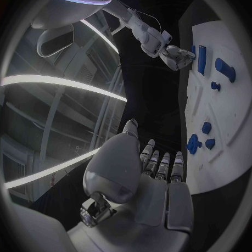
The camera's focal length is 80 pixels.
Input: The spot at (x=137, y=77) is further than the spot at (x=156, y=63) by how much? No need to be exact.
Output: 416 mm.
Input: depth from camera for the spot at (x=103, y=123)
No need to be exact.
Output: 3167 mm.
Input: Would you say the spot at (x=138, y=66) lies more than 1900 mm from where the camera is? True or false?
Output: False.
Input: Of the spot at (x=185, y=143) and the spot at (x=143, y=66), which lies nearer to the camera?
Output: The spot at (x=185, y=143).
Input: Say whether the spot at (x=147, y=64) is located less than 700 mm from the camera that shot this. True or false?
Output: False.
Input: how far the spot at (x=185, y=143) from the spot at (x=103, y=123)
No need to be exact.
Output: 3161 mm.
